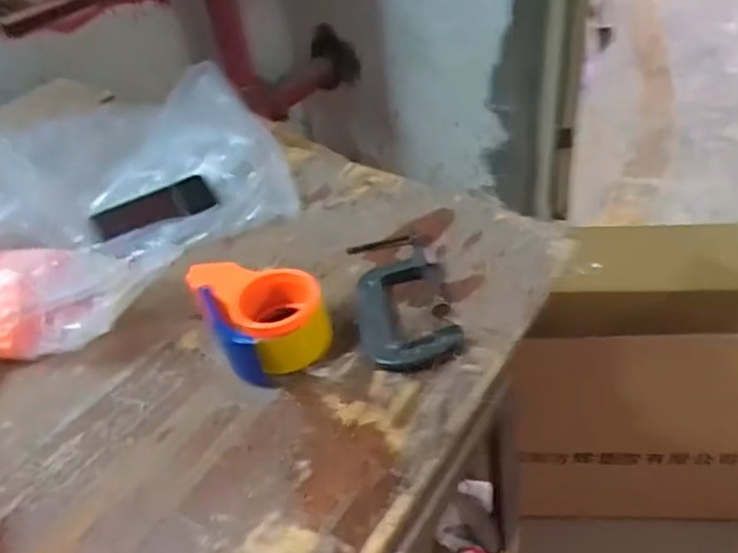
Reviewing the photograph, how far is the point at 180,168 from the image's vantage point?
819 millimetres

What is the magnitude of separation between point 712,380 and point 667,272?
21.6 centimetres

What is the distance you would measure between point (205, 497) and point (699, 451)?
919mm

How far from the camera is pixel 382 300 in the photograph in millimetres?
600

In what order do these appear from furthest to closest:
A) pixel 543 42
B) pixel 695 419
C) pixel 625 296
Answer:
pixel 543 42 → pixel 625 296 → pixel 695 419

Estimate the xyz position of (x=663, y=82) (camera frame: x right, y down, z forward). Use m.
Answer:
(1.191, -0.787, 2.394)

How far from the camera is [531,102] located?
1.45 m

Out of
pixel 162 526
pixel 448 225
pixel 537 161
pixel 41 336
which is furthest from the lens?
pixel 537 161

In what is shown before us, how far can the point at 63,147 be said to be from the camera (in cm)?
78.5

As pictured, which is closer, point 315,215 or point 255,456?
point 255,456

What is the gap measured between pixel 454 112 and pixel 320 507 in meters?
1.38

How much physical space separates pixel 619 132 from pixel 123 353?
1885mm

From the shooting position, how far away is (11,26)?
4.011 feet

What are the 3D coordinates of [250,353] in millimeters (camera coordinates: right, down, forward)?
(-109, 71, 570)

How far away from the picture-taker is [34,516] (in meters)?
0.50

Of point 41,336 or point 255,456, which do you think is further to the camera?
point 41,336

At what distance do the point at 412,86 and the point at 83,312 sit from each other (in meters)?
1.21

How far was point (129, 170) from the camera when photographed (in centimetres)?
80.0

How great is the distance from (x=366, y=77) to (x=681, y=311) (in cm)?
98.7

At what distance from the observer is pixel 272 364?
22.25 inches

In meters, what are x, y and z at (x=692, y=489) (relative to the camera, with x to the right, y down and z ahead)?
(0.580, 0.383, 1.058)

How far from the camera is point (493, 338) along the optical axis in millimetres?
565

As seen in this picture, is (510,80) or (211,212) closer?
(211,212)
